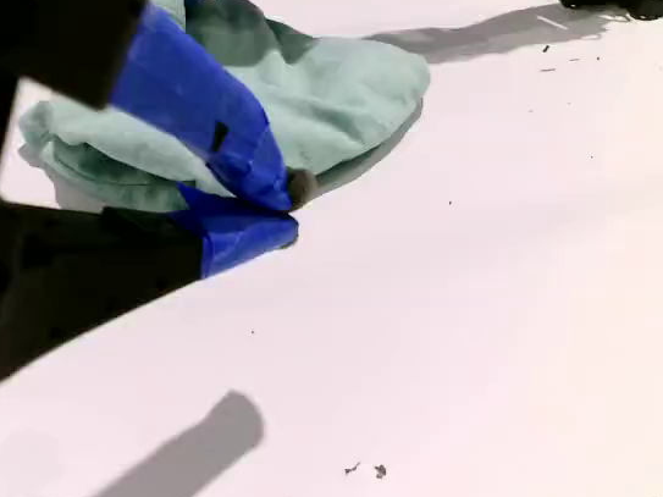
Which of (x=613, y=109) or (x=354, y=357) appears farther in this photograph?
(x=613, y=109)

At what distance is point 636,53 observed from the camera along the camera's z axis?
0.341m

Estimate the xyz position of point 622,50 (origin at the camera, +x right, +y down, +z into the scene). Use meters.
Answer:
(0.189, -0.142, 0.343)

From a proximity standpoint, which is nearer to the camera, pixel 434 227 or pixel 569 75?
pixel 434 227

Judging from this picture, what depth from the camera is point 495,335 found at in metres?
0.162

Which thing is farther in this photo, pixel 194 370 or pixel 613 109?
pixel 613 109

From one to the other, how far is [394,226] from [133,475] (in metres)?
0.122

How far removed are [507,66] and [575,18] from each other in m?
0.118

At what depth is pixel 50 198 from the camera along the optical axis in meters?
0.209

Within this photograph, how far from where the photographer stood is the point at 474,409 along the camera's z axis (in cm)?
14.3

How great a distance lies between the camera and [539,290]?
0.581 feet

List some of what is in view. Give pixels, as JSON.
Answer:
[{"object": "tshirt", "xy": [325, 95]}]

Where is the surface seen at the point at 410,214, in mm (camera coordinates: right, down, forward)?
(32, -15, 207)

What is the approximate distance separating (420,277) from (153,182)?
0.108 metres

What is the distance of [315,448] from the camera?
0.437 ft

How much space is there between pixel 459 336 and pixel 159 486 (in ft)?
0.301

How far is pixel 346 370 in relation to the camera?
0.151 metres

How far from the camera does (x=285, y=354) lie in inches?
6.08
